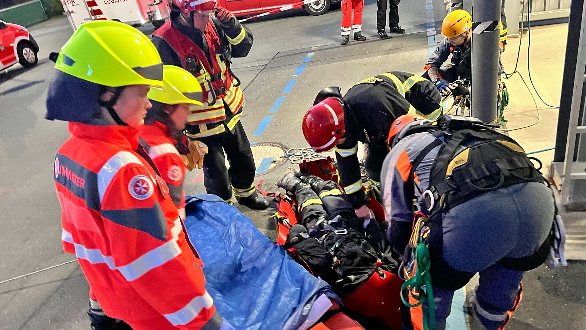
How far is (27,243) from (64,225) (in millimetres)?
3097

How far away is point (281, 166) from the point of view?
4.63 metres

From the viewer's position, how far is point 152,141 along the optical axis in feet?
6.29

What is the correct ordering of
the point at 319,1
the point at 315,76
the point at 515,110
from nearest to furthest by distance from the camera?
the point at 515,110 → the point at 315,76 → the point at 319,1

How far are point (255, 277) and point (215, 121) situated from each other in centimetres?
142

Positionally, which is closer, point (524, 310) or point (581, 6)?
point (524, 310)

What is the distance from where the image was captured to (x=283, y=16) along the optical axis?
1212 cm

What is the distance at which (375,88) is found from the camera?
8.77 ft

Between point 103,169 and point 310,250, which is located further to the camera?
point 310,250

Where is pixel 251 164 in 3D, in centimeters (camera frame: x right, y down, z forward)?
(-39, -1, 374)

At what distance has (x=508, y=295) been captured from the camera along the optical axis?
186 cm

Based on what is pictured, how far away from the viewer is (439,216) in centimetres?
162

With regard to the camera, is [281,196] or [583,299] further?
[281,196]

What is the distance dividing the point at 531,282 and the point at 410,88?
1534 millimetres

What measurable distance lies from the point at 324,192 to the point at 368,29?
24.0ft

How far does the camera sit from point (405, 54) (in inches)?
282

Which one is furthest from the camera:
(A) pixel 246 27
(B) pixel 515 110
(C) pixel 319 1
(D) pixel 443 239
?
(C) pixel 319 1

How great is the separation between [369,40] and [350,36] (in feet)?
2.45

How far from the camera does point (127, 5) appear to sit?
10891mm

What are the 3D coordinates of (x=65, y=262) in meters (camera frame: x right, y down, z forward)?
(-2.18, 0.93, 3.78)

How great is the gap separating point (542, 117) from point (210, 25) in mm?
3850

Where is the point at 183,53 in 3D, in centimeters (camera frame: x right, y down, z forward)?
(-85, -86, 306)

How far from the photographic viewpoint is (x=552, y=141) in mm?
4070
